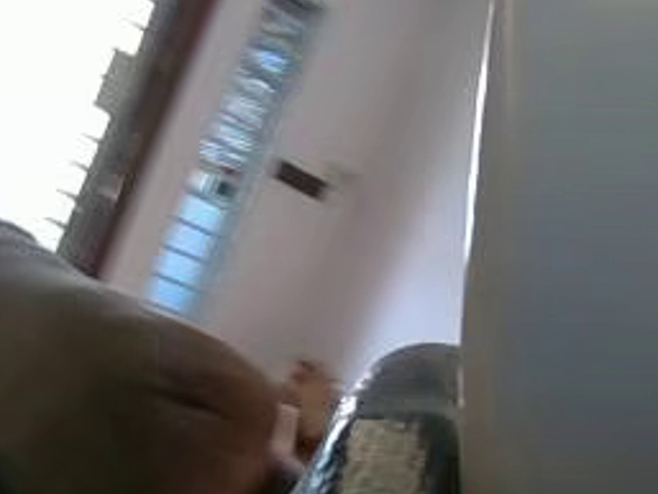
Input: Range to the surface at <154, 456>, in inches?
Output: approx. 34.3 inches
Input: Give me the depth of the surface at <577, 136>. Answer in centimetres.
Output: approx. 6.2 centimetres
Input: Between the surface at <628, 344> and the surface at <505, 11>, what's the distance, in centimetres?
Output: approx. 2.3 centimetres
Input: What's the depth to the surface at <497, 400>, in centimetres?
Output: approx. 6.1 centimetres
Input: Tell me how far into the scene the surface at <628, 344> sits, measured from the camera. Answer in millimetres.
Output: approx. 58 millimetres
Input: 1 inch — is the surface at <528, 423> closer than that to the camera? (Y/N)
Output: N
